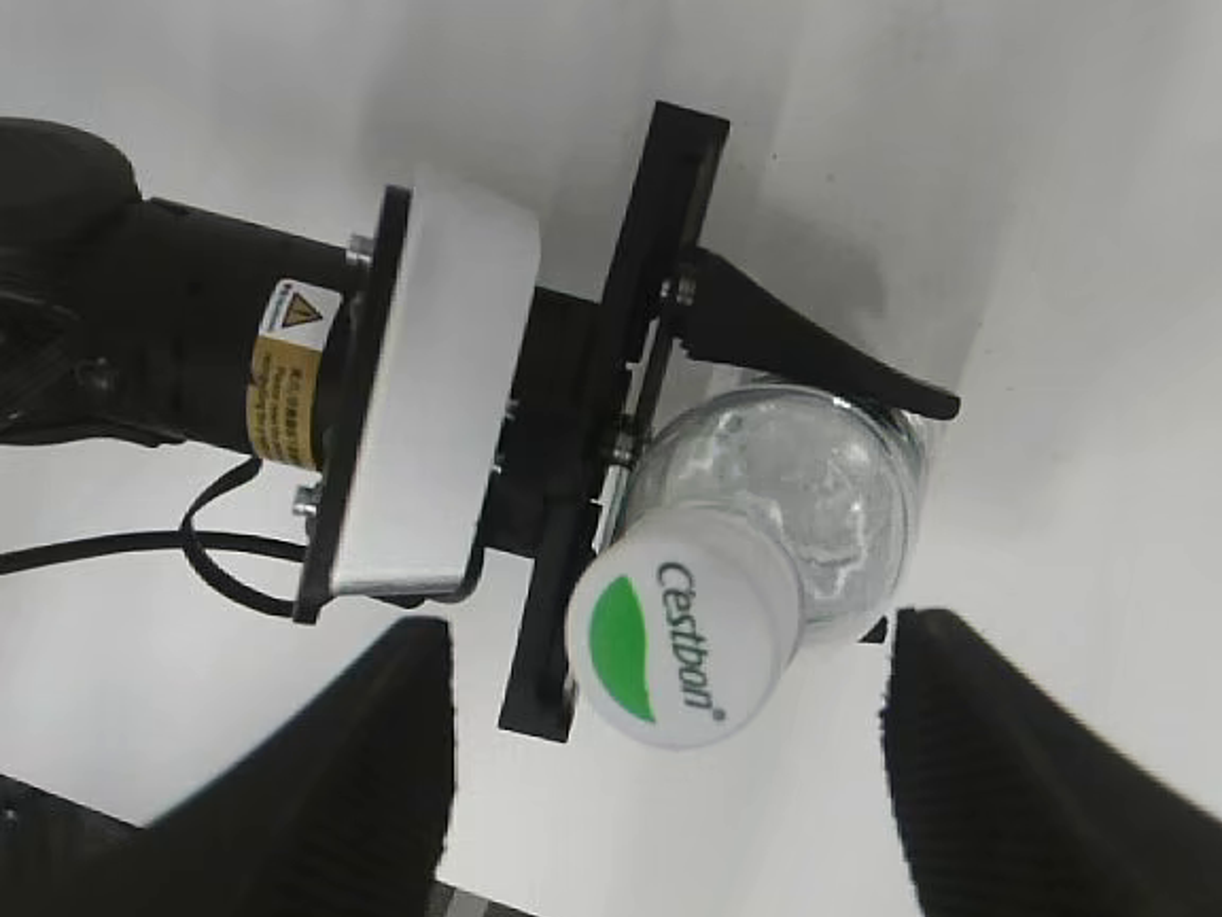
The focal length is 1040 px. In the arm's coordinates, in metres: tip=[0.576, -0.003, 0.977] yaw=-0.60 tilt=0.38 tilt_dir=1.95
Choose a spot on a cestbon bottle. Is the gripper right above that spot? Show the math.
Cestbon bottle: at (817, 499)
Going straight down, the gripper lands at: (720, 623)
Gap right in the picture ≈ 0.003 m
Gap up in the picture ≈ 0.002 m
Picture right, in the arm's axes = (cos(yaw), sin(yaw)) = (cos(-0.60), sin(-0.60)) = (0.825, -0.565)
Picture up, in the arm's axes = (-sin(yaw), cos(yaw)) = (0.565, 0.825)
Move = gap right × picture right + gap up × picture up = 0.003 × (0.825, -0.565) + 0.002 × (0.565, 0.825) = (0.004, 0.000) m
Target = tip + move = (0.576, -0.003) + (0.004, 0.000) = (0.580, -0.003) m
Length of the move = √(0.004² + 0.000²) = 0.004 m
Lined up (within 0.02 m)? 0.004 < 0.02, so yes
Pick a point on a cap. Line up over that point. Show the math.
Cap: at (675, 629)
Going straight down, the gripper lands at: (720, 623)
Gap right in the picture ≈ -0.005 m
Gap up in the picture ≈ -0.001 m
Picture right, in the arm's axes = (cos(yaw), sin(yaw)) = (cos(-0.60), sin(-0.60)) = (0.825, -0.565)
Picture up, in the arm's axes = (-sin(yaw), cos(yaw)) = (0.565, 0.825)
Move = gap right × picture right + gap up × picture up = -0.005 × (0.825, -0.565) + (-0.001) × (0.565, 0.825) = (-0.005, 0.002) m
Target = tip + move = (0.576, -0.003) + (-0.005, 0.002) = (0.571, -0.001) m
Length of the move = √((-0.005)² + 0.002²) = 0.005 m
Lined up already (within 0.02 m)? 0.005 < 0.02, so yes
